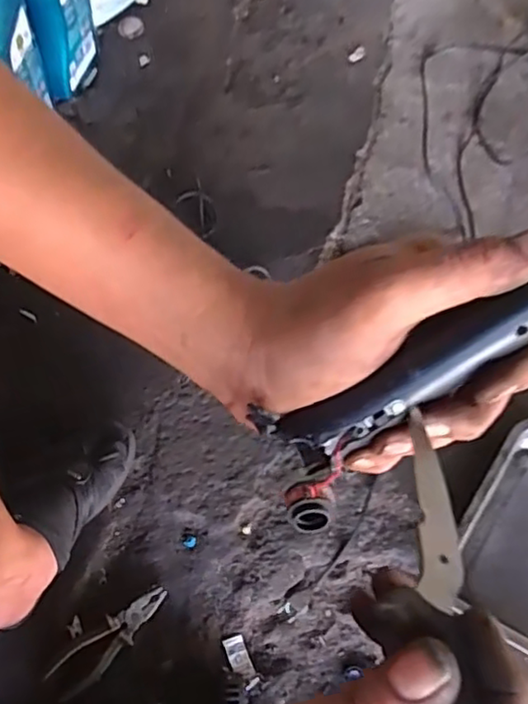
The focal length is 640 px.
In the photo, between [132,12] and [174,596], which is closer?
[174,596]

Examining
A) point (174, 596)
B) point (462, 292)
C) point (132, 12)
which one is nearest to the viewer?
point (462, 292)

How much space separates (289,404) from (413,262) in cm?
7.3

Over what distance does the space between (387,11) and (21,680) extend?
1.04 meters

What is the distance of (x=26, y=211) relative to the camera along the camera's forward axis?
295mm

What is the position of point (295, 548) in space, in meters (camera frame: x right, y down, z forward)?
(0.036, 0.242, 0.752)

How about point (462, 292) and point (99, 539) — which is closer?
point (462, 292)

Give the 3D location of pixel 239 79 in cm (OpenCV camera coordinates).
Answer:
(-5.4, -35.2, 105.7)

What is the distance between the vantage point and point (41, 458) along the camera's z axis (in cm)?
70.8

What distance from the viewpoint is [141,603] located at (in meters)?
0.69

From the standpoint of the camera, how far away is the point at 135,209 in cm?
30.5

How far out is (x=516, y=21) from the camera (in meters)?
1.16

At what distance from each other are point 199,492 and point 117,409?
0.497 feet

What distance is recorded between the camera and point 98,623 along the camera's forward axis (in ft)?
2.21

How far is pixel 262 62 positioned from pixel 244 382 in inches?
34.26

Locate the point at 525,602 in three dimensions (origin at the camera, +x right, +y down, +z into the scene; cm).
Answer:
(30.9, 31.0, 77.7)

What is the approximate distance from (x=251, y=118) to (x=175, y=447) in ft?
1.60

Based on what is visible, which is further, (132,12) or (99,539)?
(132,12)

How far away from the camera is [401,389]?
0.969ft

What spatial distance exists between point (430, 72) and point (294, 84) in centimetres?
18.9

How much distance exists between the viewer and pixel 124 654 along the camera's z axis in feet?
2.24

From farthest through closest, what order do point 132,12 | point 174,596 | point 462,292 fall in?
1. point 132,12
2. point 174,596
3. point 462,292

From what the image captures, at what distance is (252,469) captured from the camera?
788mm
